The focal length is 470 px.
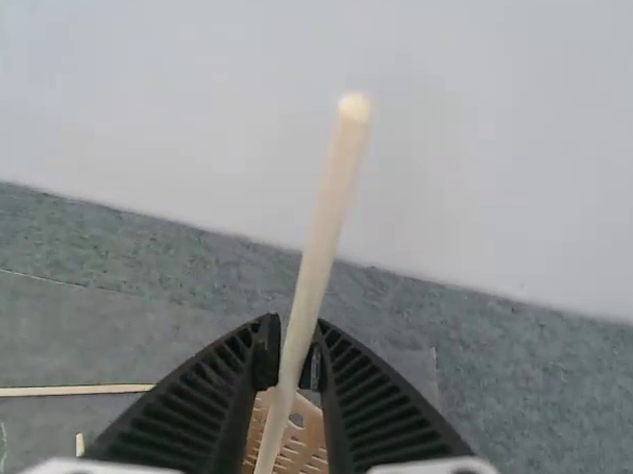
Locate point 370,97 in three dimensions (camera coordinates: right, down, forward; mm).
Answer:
(41, -106, 359)

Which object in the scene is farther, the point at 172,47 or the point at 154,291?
the point at 154,291

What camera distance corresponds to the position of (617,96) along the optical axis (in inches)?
13.60

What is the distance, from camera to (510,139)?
377 mm

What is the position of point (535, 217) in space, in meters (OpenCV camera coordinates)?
(0.204, -0.018, 0.437)

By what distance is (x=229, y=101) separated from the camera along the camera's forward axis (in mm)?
372

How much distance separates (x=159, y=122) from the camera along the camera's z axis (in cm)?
39.2

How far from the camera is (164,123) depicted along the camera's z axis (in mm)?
392

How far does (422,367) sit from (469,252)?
127 mm

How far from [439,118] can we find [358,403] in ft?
1.033

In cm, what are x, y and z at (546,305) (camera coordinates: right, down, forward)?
(26.1, 7.8, 53.2)

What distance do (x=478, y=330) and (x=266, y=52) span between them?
33.8 centimetres

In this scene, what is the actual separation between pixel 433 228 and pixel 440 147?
9.7 centimetres

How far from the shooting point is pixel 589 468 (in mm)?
421

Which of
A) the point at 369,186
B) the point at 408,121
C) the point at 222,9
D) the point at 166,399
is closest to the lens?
the point at 166,399

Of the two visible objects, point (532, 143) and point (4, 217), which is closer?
point (532, 143)

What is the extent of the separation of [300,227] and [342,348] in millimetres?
361

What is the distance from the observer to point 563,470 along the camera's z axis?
41.2 centimetres

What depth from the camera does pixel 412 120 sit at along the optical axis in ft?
1.214

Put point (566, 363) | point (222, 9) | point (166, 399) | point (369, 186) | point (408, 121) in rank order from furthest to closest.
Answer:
point (566, 363) → point (369, 186) → point (408, 121) → point (222, 9) → point (166, 399)

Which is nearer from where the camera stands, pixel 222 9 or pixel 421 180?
pixel 222 9

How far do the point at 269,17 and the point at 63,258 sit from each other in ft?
0.890

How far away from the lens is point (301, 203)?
1.467ft
